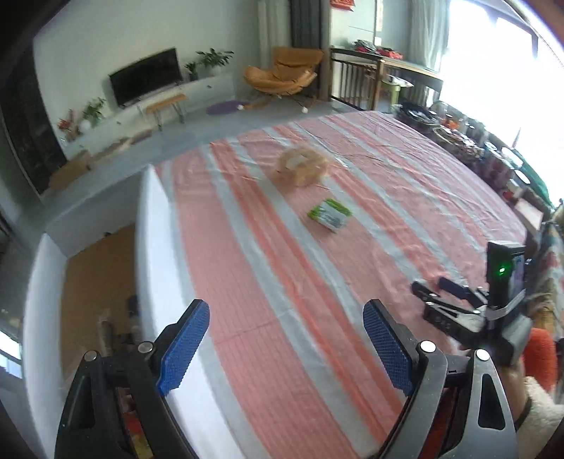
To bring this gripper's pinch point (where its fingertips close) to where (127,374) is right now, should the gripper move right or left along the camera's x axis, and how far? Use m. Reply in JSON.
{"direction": "left", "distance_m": 0.056}

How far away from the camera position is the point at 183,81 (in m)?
1.87

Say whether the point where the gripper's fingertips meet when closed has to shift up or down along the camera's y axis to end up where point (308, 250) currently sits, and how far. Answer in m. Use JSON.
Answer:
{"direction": "up", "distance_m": 0.024}

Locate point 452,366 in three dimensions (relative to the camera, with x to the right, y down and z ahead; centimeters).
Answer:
(6.5, 4.8, 5.6)

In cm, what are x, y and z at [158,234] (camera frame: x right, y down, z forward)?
(-18.2, -1.2, 27.6)

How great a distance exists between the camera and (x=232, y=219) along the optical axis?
35.8cm

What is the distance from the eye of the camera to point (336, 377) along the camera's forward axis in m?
0.21

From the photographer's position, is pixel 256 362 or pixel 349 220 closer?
pixel 256 362

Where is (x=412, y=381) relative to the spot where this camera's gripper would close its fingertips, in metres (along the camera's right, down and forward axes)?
(0.046, 0.015, -0.074)

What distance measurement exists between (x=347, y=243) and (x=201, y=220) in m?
0.25

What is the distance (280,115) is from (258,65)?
110.2cm

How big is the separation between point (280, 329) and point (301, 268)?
0.09 meters

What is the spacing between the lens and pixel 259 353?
232 millimetres

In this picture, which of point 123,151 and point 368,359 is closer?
point 368,359

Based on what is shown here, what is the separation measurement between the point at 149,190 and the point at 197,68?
8.683ft

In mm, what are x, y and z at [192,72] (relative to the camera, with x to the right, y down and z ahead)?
(-1095, -2022, 1816)

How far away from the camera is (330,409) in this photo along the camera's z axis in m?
0.19

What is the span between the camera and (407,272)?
0.949 ft

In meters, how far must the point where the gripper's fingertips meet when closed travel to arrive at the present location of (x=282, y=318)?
0.14

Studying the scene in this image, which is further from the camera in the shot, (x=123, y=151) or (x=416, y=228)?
(x=123, y=151)

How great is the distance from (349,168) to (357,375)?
1.312 feet

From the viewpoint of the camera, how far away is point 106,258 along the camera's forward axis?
299 millimetres

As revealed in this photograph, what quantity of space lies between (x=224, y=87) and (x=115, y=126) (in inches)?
54.77

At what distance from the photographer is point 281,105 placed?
1.99 m

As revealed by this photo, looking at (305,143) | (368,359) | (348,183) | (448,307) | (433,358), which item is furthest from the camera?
(305,143)

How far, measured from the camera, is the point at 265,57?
75.15 inches

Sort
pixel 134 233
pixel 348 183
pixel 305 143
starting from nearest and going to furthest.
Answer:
1. pixel 134 233
2. pixel 348 183
3. pixel 305 143
